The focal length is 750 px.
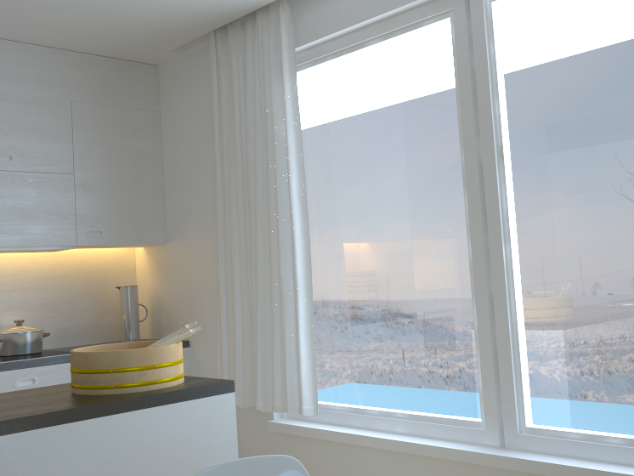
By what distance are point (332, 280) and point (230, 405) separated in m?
1.36

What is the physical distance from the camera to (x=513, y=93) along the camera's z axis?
120 inches

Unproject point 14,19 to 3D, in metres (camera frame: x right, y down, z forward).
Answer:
(-1.56, -1.13, 3.86)

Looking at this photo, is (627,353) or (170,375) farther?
(627,353)

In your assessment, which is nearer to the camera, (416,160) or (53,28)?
(416,160)

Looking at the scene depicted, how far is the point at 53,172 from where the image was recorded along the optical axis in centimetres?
428

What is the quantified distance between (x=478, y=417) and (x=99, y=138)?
273 cm

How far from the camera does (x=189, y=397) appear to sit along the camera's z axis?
96.2 inches

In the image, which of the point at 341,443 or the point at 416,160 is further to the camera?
the point at 341,443

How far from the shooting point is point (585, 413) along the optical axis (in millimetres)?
2843

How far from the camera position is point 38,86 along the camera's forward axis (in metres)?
4.26

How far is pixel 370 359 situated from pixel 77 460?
1.74 metres

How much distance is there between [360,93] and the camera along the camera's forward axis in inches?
144

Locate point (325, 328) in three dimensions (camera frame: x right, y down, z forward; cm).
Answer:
(5, 46, 385)

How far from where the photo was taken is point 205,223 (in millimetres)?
4450

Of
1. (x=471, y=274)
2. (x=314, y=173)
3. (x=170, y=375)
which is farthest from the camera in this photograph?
(x=314, y=173)

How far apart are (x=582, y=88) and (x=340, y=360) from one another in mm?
1751

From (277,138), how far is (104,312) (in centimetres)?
182

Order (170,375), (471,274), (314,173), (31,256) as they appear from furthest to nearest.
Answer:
(31,256) > (314,173) > (471,274) > (170,375)

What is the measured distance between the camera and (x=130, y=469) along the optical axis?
2.28m

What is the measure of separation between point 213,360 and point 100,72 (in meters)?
1.86

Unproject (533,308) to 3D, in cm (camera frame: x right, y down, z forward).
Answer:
(86, 28, 299)

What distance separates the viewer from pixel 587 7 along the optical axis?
2.81 m
